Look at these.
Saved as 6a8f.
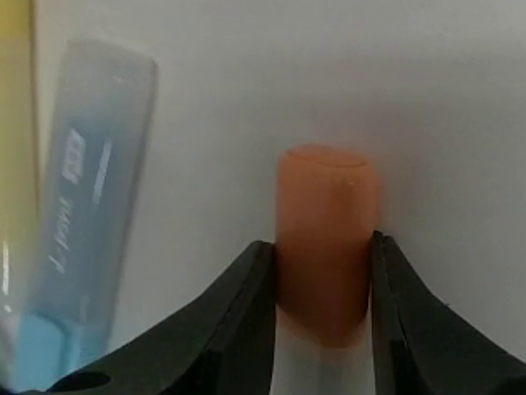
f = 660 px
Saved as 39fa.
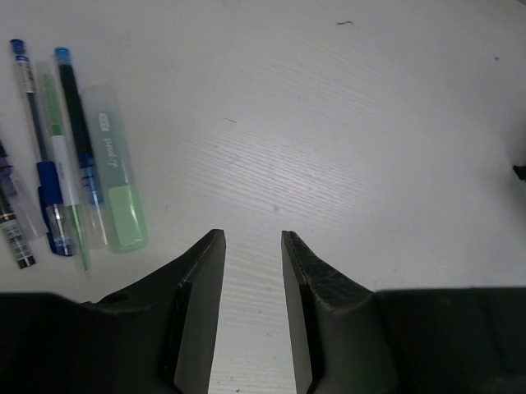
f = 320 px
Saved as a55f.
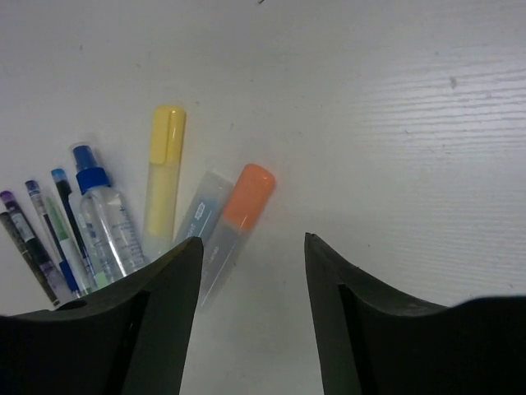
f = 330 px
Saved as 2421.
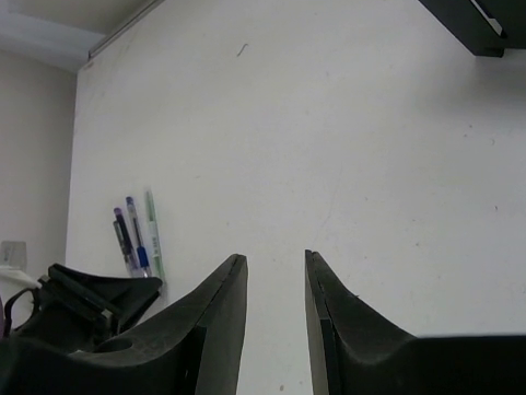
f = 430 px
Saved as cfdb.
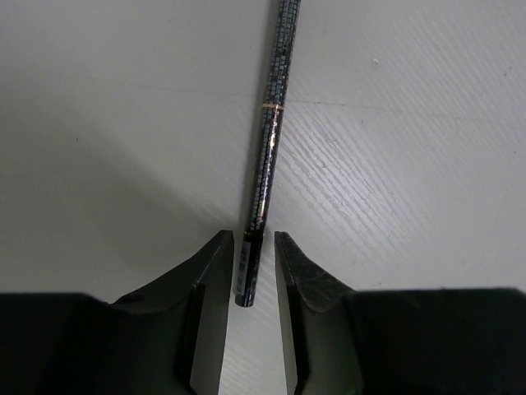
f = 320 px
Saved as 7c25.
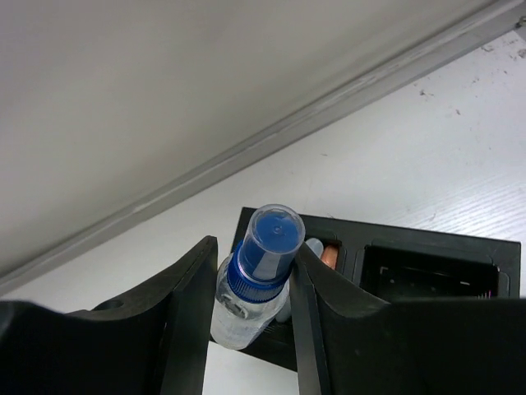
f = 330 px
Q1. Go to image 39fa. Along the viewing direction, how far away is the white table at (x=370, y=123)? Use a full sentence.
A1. The camera sees the white table at (x=370, y=123) at a depth of 30.9 centimeters.

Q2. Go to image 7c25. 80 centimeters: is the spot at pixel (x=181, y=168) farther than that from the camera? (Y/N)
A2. N.

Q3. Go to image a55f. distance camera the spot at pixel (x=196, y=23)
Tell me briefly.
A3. The spot at pixel (x=196, y=23) sits 24.4 centimeters from the camera.

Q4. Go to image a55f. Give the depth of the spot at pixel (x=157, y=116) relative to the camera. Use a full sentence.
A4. From where the picture was taken, the spot at pixel (x=157, y=116) is about 23.9 centimeters away.

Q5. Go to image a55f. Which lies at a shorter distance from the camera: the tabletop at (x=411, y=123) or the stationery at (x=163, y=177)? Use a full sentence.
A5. Looking at the tabletop at (x=411, y=123) and the stationery at (x=163, y=177), what sits nearer the lens is the tabletop.

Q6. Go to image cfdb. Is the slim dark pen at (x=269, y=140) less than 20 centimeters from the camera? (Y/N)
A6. Y.

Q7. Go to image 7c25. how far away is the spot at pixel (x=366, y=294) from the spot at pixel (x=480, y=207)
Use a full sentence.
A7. The segment joining the spot at pixel (x=480, y=207) and the spot at pixel (x=366, y=294) has a length of 29.4 centimeters.

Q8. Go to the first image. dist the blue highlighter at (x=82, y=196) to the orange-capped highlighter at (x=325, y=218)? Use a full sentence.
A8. distance from the blue highlighter at (x=82, y=196) to the orange-capped highlighter at (x=325, y=218) is roughly 6.6 centimeters

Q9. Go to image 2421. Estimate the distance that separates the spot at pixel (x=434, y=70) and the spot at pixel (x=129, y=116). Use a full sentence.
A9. A straight line from the spot at pixel (x=434, y=70) to the spot at pixel (x=129, y=116) would be 47.9 centimeters long.

